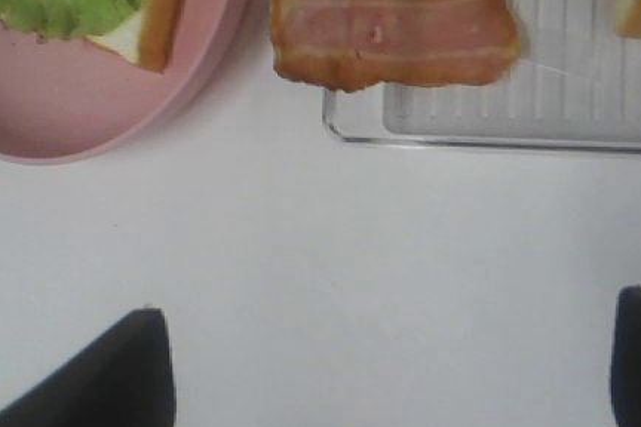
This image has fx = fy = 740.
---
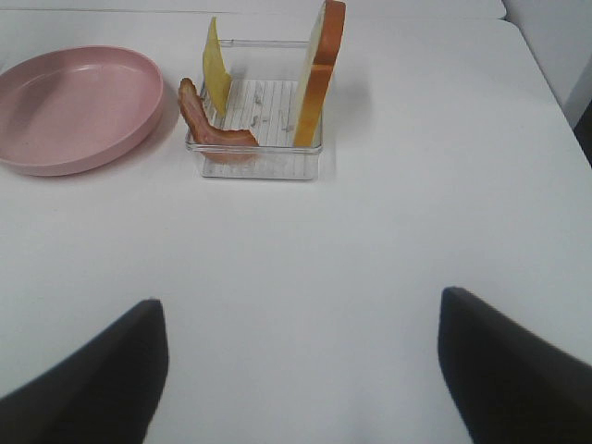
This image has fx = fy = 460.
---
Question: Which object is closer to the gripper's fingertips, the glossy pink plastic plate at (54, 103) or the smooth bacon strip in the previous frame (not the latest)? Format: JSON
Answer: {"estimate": "smooth bacon strip"}

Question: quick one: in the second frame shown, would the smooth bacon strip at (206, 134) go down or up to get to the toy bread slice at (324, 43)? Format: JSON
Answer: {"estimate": "up"}

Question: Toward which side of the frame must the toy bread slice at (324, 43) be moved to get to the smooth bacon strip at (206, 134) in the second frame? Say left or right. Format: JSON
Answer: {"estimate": "left"}

